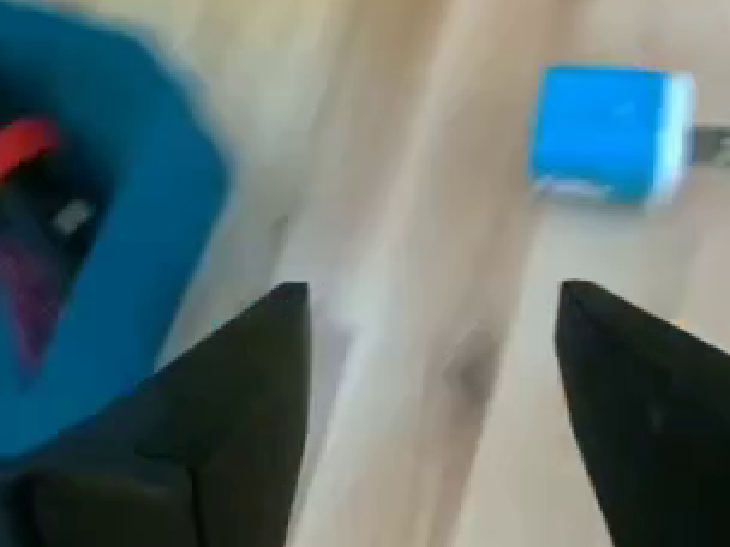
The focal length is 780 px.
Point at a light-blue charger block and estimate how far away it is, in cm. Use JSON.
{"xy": [613, 111], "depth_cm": 20.4}
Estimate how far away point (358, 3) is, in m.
0.269
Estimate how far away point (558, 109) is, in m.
0.208
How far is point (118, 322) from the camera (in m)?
0.208
